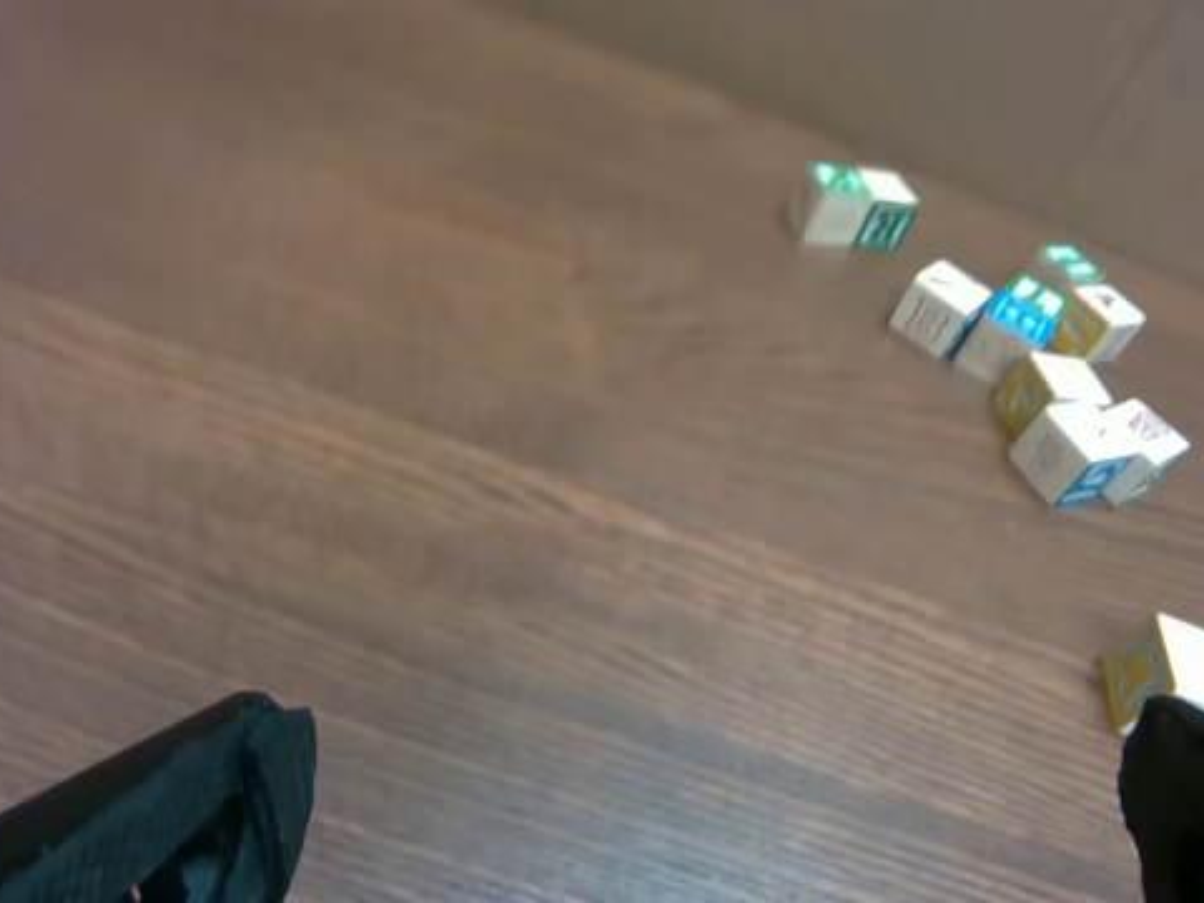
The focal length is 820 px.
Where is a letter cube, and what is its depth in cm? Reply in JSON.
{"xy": [854, 209], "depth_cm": 42.1}
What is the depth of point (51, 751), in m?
0.170
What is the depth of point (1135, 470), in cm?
32.6
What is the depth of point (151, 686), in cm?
18.4
